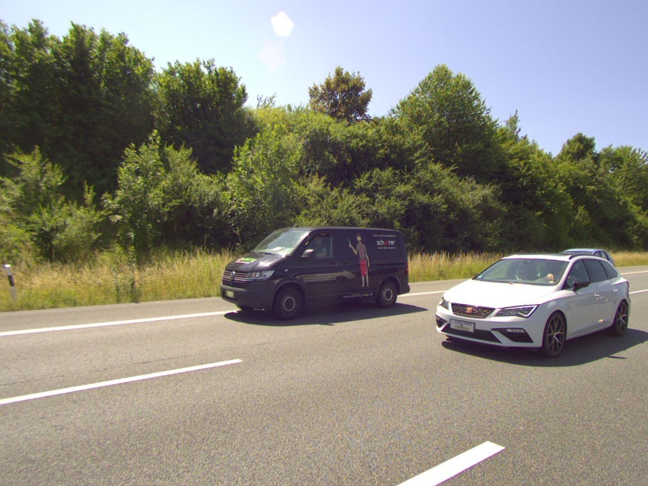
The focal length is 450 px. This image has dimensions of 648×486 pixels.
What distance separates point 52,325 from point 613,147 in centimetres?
7389

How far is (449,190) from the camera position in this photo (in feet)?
90.1

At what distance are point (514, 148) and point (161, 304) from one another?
34049 millimetres

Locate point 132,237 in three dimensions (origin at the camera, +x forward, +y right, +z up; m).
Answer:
(16.79, -7.20, 0.21)

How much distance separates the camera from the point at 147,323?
8526 mm

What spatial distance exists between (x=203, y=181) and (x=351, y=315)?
12.7 m

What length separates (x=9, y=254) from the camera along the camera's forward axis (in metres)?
13.1

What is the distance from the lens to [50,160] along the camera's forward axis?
64.8ft

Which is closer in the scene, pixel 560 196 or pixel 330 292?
pixel 330 292

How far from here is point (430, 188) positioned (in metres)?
27.3

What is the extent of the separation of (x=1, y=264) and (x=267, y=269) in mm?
9116

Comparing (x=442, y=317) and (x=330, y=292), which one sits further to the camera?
(x=330, y=292)

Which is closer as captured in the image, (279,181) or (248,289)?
(248,289)

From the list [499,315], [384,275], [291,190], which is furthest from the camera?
[291,190]

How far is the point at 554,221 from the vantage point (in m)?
37.6

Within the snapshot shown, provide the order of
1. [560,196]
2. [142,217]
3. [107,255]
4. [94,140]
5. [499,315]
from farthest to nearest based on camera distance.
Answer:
1. [560,196]
2. [94,140]
3. [142,217]
4. [107,255]
5. [499,315]

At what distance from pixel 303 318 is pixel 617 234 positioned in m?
52.6

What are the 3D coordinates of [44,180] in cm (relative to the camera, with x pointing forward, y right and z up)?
(1623, -1016, 219)

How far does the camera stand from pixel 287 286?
29.9 ft

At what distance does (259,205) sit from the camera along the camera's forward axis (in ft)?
59.7

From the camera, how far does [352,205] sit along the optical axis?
79.7 feet

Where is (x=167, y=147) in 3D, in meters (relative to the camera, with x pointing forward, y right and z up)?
(20.29, -7.11, 4.15)

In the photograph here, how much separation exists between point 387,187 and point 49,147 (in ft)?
55.0
